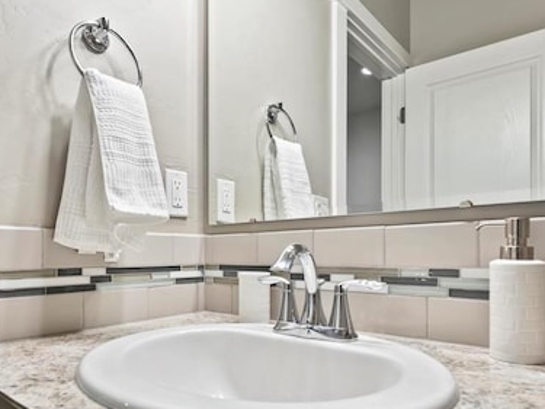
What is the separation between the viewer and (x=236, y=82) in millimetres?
1162

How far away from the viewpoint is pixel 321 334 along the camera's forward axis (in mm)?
707

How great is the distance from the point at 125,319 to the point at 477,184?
30.0 inches

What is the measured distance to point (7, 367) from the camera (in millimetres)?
550

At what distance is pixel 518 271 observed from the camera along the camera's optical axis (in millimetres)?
590

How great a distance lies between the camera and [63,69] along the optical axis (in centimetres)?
86

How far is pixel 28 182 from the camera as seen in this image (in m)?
0.79

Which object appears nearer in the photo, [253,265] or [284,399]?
[284,399]

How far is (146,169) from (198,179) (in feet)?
0.95

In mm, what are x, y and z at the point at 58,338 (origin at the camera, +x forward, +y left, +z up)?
(740, 404, -252)

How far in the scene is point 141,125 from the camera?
88cm

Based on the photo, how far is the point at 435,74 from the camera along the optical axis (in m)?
0.82

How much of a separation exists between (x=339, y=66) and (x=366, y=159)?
0.25 meters

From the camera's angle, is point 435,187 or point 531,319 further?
point 435,187

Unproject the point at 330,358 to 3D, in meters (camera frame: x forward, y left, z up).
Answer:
(0.65, -0.09, -0.25)

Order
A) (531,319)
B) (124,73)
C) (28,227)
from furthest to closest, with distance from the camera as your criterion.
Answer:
(124,73)
(28,227)
(531,319)

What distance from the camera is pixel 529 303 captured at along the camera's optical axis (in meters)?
0.58

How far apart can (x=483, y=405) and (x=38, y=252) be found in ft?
2.53

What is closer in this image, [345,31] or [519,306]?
[519,306]

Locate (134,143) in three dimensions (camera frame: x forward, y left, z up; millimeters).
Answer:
(846, 282, 122)

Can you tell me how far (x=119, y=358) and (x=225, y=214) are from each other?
57 centimetres

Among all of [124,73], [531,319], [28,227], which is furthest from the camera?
[124,73]

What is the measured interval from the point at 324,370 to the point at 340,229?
1.01 ft
